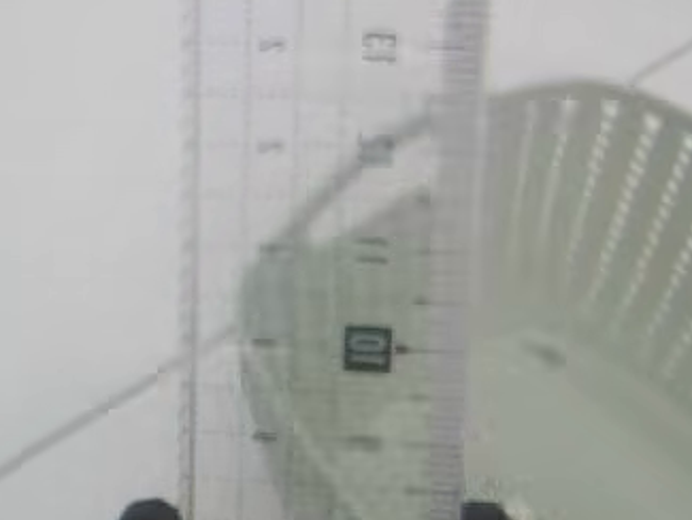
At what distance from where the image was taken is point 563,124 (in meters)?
0.315

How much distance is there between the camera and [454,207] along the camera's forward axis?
0.110m

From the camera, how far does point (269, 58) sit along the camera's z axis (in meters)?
0.109

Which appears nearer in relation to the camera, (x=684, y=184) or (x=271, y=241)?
(x=271, y=241)

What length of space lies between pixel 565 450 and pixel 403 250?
24.2 cm

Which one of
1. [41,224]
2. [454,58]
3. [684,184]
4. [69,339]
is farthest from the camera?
[41,224]

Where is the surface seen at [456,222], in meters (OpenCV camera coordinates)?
(0.012, -0.004, 0.110)

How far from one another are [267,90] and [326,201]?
0.013m

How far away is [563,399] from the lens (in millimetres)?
347

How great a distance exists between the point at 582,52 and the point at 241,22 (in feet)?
1.259

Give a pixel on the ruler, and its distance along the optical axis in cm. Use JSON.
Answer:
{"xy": [324, 256], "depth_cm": 11.0}

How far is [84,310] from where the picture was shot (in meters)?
0.361

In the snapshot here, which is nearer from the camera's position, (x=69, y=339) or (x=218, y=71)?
(x=218, y=71)

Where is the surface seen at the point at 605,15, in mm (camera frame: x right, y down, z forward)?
(117, -110, 488)

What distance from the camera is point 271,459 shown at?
11.6cm

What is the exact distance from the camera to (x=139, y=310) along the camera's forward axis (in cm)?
36.3

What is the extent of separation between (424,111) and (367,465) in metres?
0.038

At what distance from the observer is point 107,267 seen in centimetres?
37.5
